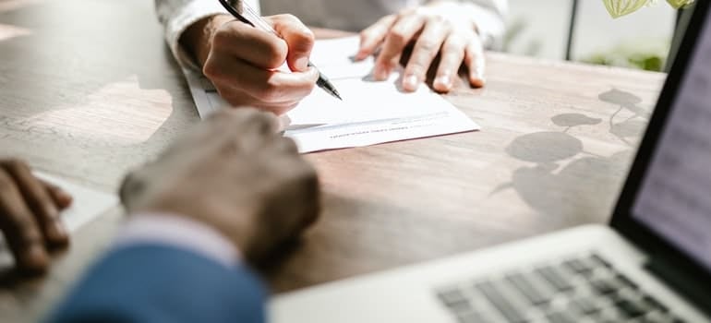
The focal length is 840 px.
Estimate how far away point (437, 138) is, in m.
0.579
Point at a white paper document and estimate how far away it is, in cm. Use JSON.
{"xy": [356, 106], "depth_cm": 63.1}
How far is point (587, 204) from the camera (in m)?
0.495
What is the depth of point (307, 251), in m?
0.448
